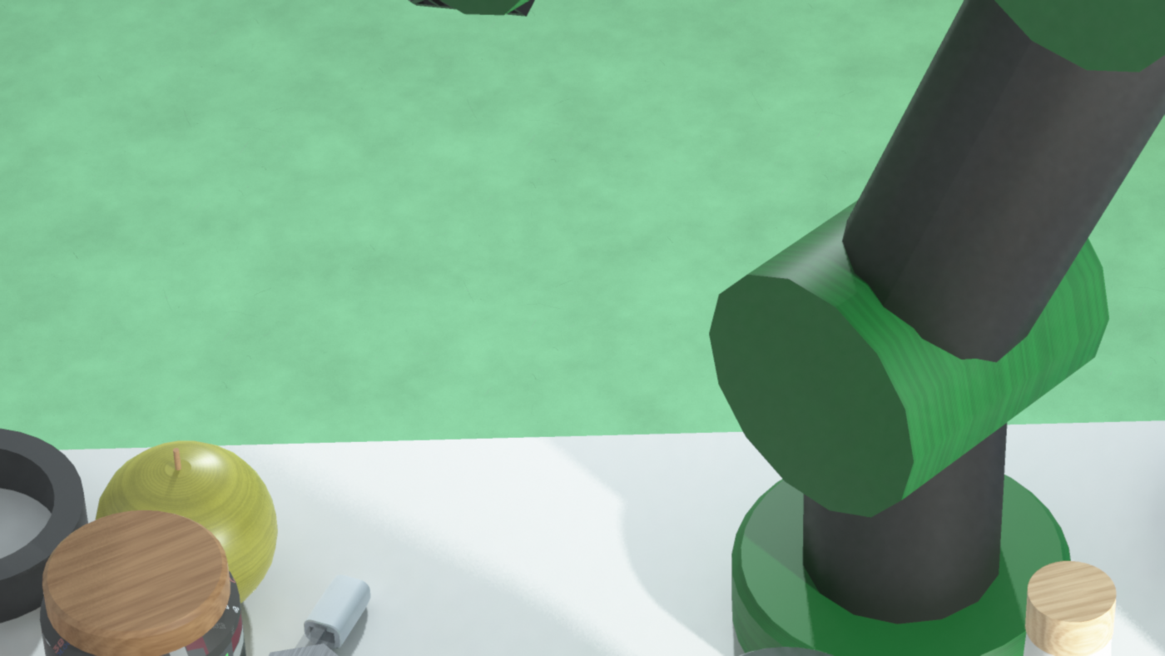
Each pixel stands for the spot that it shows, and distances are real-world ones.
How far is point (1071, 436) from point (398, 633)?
314mm

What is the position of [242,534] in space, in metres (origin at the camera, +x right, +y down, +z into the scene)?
(-0.140, 0.085, 1.662)

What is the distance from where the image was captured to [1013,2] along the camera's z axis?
1359 mm

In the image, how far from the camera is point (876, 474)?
61.04 inches

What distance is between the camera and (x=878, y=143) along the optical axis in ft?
10.901

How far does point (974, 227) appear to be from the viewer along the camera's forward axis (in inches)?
57.78

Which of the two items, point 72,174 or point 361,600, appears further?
point 72,174

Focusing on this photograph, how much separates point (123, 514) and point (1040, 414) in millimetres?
1583

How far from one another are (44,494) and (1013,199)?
1.658 feet

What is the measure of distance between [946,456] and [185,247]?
69.07 inches

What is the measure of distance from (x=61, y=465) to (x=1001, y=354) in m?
0.436

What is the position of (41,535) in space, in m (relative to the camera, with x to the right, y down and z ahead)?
(-0.229, 0.088, 1.707)

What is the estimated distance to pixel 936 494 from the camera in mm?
1594

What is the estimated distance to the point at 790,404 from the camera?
1570 mm

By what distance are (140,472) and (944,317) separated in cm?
36.1

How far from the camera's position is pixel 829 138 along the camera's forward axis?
3.329 m

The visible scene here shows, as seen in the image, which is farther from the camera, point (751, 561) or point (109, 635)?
point (751, 561)

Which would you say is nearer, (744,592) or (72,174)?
(744,592)

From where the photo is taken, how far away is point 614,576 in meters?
1.713

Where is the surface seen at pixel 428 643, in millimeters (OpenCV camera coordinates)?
(-64, 132, 1685)

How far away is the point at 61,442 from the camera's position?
10.059ft

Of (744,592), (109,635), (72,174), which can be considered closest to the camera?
(109,635)

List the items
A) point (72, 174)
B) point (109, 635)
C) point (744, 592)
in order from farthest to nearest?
1. point (72, 174)
2. point (744, 592)
3. point (109, 635)
